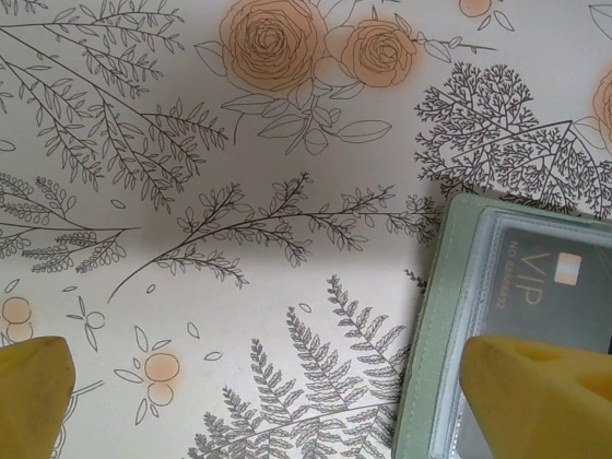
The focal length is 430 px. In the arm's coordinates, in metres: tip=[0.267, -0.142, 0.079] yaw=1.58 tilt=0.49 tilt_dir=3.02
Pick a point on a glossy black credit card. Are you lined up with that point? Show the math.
Glossy black credit card: at (556, 284)
Going straight down, the gripper lands at: (269, 295)
Gap right in the picture ≈ 0.106 m
Gap up in the picture ≈ 0.003 m
Picture right, in the arm's axes = (cos(yaw), sin(yaw)) = (cos(1.58), sin(1.58)) = (-0.009, 1.000)
Picture up, in the arm's axes = (-sin(yaw), cos(yaw)) = (-1.000, -0.009)
Move = gap right × picture right + gap up × picture up = 0.106 × (-0.009, 1.000) + 0.003 × (-1.000, -0.009) = (-0.004, 0.106) m
Goal = tip + move = (0.267, -0.142) + (-0.004, 0.106) = (0.263, -0.036) m
Length of the move = √((-0.004)² + 0.106²) = 0.106 m
Lined up (within 0.02 m)? 0.106 ≥ 0.02, so no
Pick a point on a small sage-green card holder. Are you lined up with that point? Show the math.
Small sage-green card holder: at (519, 272)
Going straight down, the gripper lands at: (269, 295)
Gap right in the picture ≈ 0.092 m
Gap up in the picture ≈ 0.007 m
Picture right, in the arm's axes = (cos(yaw), sin(yaw)) = (cos(1.58), sin(1.58)) = (-0.009, 1.000)
Picture up, in the arm's axes = (-sin(yaw), cos(yaw)) = (-1.000, -0.009)
Move = gap right × picture right + gap up × picture up = 0.092 × (-0.009, 1.000) + 0.007 × (-1.000, -0.009) = (-0.008, 0.092) m
Goal = tip + move = (0.267, -0.142) + (-0.008, 0.092) = (0.259, -0.050) m
Length of the move = √((-0.008)² + 0.092²) = 0.092 m
Lined up (within 0.02 m)? 0.092 ≥ 0.02, so no
